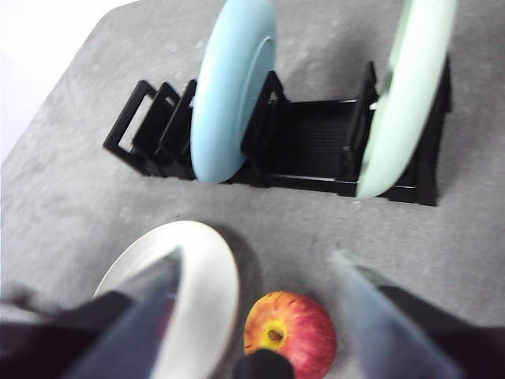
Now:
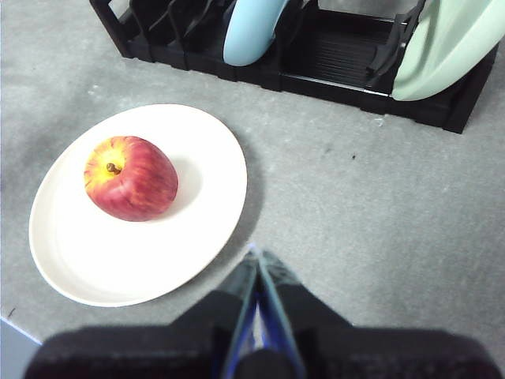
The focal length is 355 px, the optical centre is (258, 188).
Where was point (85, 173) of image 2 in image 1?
hidden
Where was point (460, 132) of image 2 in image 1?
[434, 205]
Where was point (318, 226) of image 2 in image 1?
hidden
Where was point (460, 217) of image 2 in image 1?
[442, 300]
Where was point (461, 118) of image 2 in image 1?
[429, 192]
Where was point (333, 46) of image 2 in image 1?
[309, 134]
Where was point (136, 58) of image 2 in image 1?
[152, 175]
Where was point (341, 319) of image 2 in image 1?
on the gripper
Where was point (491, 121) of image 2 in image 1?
[466, 187]
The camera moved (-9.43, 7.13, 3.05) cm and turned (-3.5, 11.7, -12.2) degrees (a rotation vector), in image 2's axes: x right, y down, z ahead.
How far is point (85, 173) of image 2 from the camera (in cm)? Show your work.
Same point in image 1: hidden, so can't triangulate
Depth: about 29.2 cm
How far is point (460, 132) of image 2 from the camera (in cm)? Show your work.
Same point in image 1: (434, 205)
Lens distortion: small
Corrected for the turn = (434, 205) rotated by (3.5, -11.7, 12.2) degrees = (346, 210)
Parallax in x = 346 - 460 = -114 px
Pixels from centre = 346 - 258 = 88 px
Depth = (focal length * move right - pixels from centre * move ahead) / parallax = (355 * (-9.43) - 88 * 3.05) / (-114) = (-3347.65 - 268.4) / (-114) = -3616.05 / (-114) = 31.7 cm
